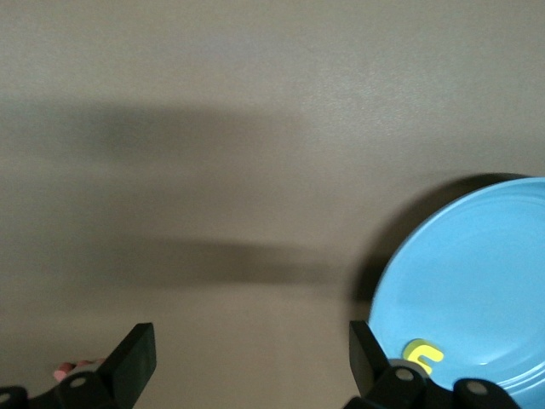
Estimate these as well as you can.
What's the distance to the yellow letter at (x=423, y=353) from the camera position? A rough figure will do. 10 inches.
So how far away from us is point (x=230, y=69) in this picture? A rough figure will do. It's roughly 8 inches from the lens.
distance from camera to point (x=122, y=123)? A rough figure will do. About 8 inches.
